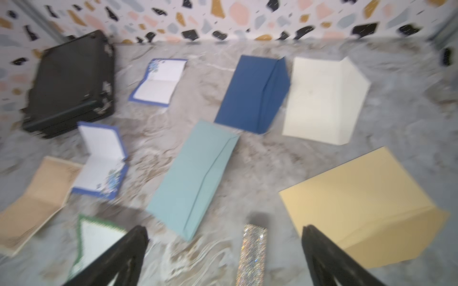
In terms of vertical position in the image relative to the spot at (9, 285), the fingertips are further up.
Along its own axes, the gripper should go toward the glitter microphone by 3.8 centimetres to the right and 16.3 centimetres down.
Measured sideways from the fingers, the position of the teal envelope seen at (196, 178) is 6.5 centimetres to the left.
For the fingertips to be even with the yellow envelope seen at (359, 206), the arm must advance 13.9 centimetres.
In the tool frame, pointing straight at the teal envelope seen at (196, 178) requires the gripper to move down.
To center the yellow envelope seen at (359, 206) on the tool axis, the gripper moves 22.7 centimetres to the right and 12.6 centimetres down.
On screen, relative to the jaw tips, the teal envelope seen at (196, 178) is higher.
